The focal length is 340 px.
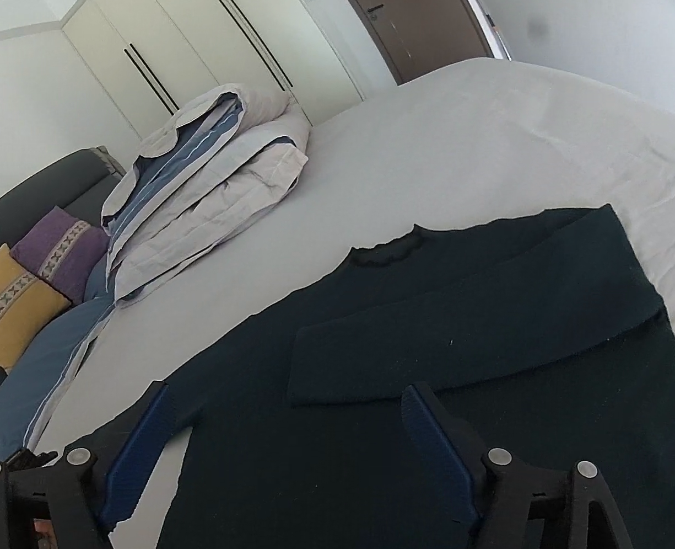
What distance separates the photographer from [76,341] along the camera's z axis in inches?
29.91

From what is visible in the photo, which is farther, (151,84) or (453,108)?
(151,84)

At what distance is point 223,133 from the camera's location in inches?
31.15

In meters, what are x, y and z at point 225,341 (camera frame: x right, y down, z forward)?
(-0.163, 0.097, 0.467)

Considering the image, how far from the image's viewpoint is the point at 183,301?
686 millimetres

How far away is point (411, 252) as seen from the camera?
0.438 metres

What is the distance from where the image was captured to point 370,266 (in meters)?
0.455

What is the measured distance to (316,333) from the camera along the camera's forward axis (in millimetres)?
388

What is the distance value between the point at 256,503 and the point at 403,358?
0.191 m

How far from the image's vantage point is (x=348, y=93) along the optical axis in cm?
233.4

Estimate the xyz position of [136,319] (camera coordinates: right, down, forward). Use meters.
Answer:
(-0.508, 0.110, 0.747)

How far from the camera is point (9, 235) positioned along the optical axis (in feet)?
2.989

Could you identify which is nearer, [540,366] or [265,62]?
[540,366]

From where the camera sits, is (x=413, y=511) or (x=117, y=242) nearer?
(x=413, y=511)

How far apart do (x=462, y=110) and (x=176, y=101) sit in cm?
214.3

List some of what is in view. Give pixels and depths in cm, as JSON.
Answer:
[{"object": "white bed sheet", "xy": [518, 123], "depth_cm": 59.7}]

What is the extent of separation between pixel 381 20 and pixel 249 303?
277.7 centimetres

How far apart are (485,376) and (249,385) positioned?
26.1 cm
